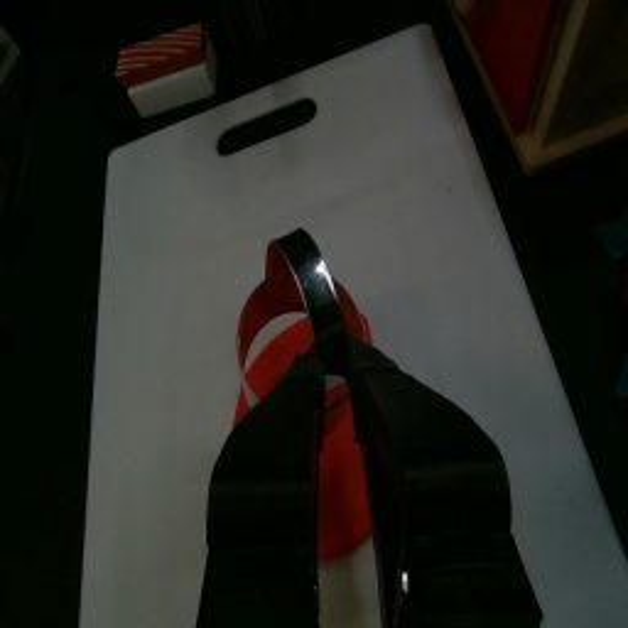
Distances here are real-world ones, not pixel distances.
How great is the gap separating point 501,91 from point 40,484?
0.350 meters

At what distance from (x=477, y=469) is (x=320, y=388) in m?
0.046

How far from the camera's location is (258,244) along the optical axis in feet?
0.883

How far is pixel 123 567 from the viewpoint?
0.705 ft

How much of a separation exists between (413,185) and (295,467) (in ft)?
0.705

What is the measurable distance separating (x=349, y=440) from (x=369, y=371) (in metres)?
0.092

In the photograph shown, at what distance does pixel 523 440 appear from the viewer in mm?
192

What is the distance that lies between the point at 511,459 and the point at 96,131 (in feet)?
1.264

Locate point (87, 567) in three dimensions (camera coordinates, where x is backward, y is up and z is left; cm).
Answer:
(-22.0, -11.0, 13.0)

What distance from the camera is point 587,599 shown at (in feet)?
0.546

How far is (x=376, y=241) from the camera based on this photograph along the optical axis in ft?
0.816

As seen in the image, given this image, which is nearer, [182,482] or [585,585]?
[585,585]

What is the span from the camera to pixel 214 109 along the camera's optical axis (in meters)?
0.326

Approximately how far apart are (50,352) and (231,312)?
5.58 inches

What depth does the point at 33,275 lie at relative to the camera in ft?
1.011

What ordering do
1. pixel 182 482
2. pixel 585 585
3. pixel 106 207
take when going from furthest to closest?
1. pixel 106 207
2. pixel 182 482
3. pixel 585 585

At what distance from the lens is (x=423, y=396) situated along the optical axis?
0.095m

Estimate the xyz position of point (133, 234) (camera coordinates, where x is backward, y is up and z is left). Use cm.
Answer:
(-29.9, 4.7, 13.9)

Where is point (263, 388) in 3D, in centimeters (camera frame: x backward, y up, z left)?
(-21.8, -3.2, 2.7)

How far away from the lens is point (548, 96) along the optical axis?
21.2 cm

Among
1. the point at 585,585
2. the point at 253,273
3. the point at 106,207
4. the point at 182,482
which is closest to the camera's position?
the point at 585,585

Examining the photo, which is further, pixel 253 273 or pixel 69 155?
pixel 69 155
